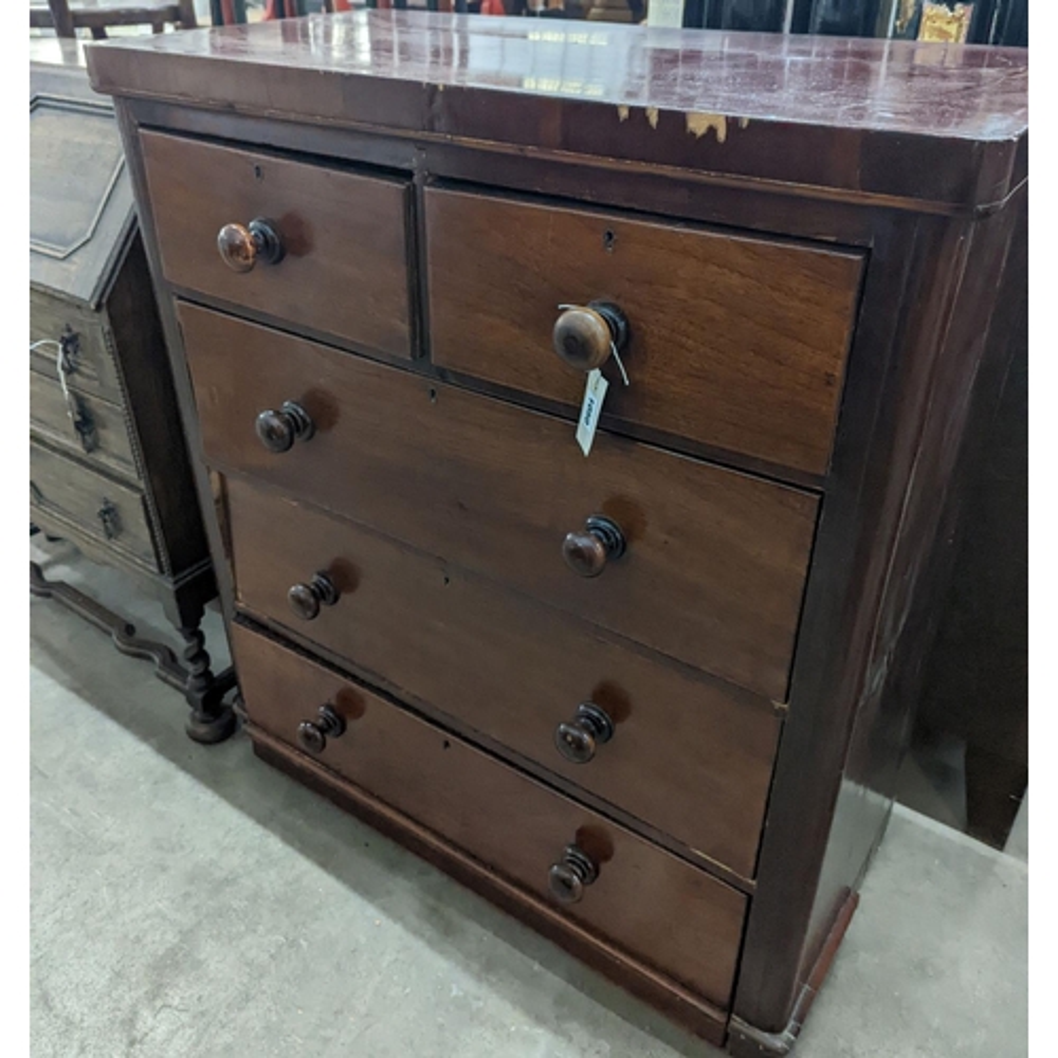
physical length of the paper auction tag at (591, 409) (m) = 0.07
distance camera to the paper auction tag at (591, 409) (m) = 1.29
